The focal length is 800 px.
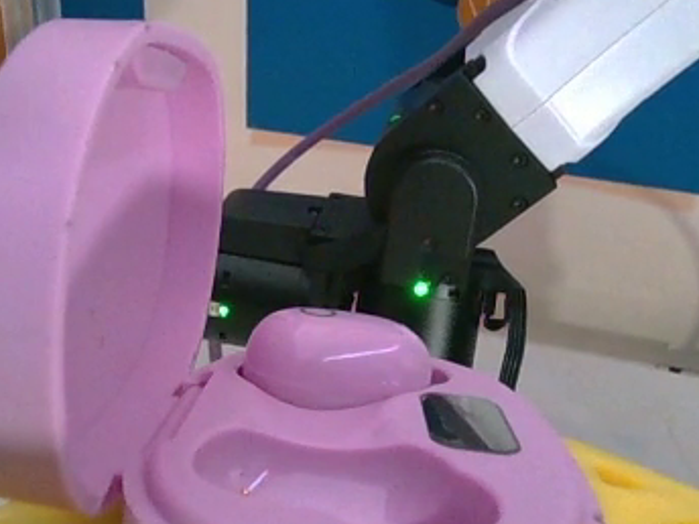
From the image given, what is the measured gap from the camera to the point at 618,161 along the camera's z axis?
67.5cm

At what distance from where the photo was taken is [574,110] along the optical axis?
29.3cm

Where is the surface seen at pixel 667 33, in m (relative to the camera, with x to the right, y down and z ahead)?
(0.114, -0.082, 0.279)

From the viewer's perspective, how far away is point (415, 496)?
0.243ft

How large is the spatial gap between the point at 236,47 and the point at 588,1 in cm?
52.1

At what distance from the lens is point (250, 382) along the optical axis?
0.290 ft

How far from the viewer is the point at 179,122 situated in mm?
95

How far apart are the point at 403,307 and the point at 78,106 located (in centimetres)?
28.3

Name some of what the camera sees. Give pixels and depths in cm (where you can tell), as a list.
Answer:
- lilac-pink rounded plastic charging case (370, 522)
- small dark window (468, 421)
- glossy lilac-pink seated earbud (330, 356): 8.5 cm

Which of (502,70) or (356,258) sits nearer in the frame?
(502,70)

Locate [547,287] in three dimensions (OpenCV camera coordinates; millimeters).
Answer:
(183, 23, 742)

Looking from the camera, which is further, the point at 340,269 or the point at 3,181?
the point at 340,269

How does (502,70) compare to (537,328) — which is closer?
(502,70)

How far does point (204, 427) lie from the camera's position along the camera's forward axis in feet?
0.26

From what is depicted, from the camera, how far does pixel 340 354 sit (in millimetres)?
85

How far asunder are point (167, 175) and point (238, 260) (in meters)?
0.25

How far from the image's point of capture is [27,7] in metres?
0.78

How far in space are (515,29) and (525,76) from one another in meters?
0.02
